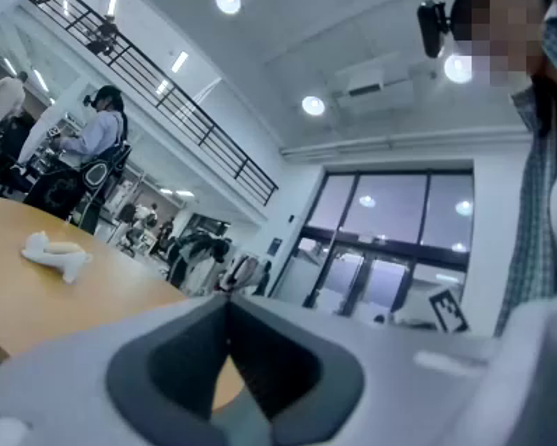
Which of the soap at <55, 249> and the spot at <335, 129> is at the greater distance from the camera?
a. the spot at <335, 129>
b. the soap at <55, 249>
a
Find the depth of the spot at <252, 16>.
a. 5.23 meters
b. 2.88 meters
b
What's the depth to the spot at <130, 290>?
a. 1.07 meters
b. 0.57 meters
b
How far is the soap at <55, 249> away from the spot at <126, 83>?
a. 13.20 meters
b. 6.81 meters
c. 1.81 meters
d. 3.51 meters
d
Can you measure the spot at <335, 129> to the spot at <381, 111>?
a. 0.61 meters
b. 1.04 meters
b
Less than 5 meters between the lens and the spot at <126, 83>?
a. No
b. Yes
b
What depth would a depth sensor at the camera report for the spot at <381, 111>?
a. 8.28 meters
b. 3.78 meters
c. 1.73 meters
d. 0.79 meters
b
